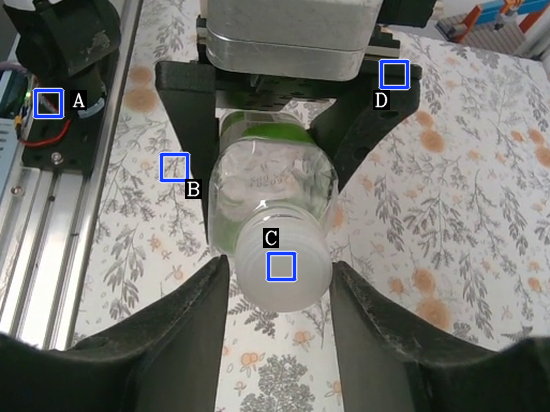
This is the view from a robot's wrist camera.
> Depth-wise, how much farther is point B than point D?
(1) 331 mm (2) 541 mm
1
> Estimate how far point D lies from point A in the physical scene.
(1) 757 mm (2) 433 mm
2
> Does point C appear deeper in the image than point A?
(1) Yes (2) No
2
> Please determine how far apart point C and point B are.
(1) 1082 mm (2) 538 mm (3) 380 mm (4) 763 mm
3
